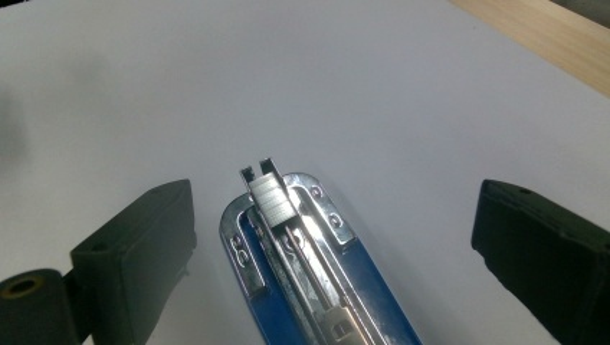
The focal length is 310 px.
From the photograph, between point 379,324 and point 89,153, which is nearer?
point 379,324

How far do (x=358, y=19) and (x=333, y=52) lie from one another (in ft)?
0.154

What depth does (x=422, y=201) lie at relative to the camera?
16.1 centimetres

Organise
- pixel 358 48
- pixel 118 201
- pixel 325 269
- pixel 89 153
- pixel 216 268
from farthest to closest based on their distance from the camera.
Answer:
pixel 358 48 > pixel 89 153 > pixel 118 201 > pixel 216 268 > pixel 325 269

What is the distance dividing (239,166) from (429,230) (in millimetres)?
109

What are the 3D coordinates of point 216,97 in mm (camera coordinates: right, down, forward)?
(-62, -52, 219)

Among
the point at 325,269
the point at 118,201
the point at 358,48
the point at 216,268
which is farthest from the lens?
the point at 358,48

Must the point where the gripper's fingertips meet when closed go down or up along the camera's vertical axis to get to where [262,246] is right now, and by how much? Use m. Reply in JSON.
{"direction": "down", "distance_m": 0.025}

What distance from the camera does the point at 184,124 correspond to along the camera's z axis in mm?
207

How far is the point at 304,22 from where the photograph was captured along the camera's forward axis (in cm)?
26.0

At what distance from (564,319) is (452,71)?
18.2 centimetres

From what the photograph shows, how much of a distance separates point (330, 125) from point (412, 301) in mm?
109

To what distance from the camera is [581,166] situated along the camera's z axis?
16.4 cm

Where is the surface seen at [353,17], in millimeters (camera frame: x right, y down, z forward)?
(40, -127, 257)

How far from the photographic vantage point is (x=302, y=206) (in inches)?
5.75

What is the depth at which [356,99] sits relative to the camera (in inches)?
8.08

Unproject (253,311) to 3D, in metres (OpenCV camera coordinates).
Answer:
(-0.021, 0.058, 0.129)

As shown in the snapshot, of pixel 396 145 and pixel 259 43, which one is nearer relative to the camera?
pixel 396 145

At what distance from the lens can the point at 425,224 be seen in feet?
0.507

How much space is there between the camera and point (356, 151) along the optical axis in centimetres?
18.3

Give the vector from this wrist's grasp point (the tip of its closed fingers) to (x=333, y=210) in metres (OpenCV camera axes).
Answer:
(0.004, 0.011, 0.033)

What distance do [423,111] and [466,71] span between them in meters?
0.049

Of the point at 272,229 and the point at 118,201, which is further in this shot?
the point at 118,201

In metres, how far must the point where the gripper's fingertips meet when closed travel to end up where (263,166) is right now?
0.036

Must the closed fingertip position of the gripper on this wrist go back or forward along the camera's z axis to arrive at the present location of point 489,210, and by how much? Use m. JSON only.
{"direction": "back", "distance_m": 0.026}

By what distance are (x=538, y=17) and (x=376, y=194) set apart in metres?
0.243

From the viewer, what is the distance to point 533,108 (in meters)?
0.188
